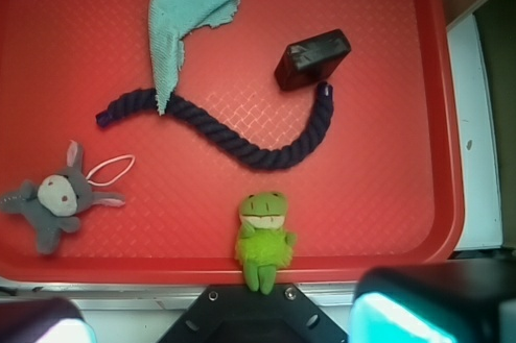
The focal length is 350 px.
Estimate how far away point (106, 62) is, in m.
0.299
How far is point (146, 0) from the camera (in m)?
0.310
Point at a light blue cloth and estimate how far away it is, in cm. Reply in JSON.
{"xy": [181, 23], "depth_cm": 30.0}
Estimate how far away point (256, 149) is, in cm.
28.7
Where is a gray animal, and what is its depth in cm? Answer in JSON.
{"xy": [54, 202], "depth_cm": 24.1}
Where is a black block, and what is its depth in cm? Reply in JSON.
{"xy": [311, 58], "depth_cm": 27.2}
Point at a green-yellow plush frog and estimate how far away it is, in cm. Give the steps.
Pixel: (263, 237)
Endpoints: (266, 192), (266, 294)
Apparent size = 294 - 192 = 102 px
True size ≈ 7.7 cm
Depth = focal length · true size / apparent size = 350 · 7.7 / 102 = 26.4 cm
